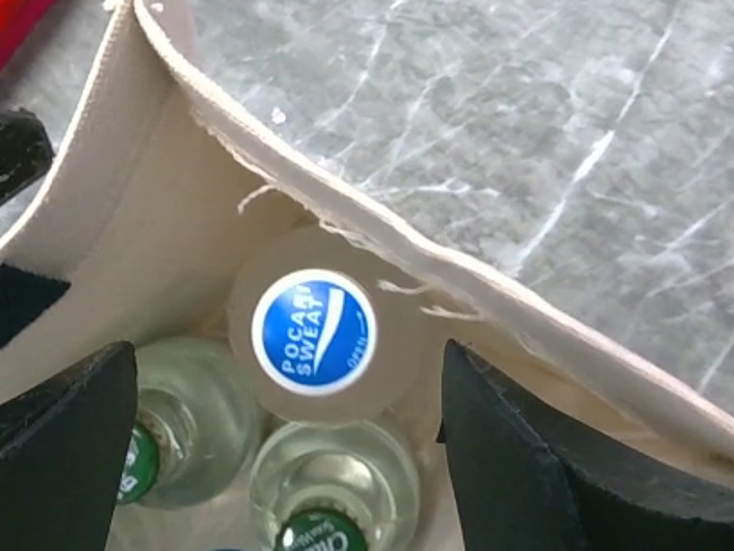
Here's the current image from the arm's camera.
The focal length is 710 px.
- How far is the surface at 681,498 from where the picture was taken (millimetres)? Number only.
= 73
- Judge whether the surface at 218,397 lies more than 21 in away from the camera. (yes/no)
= No.
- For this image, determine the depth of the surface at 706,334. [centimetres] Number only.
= 36.9
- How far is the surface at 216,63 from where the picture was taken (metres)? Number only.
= 0.376
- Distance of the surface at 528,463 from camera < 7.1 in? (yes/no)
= Yes.
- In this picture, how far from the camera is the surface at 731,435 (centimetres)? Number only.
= 11.1
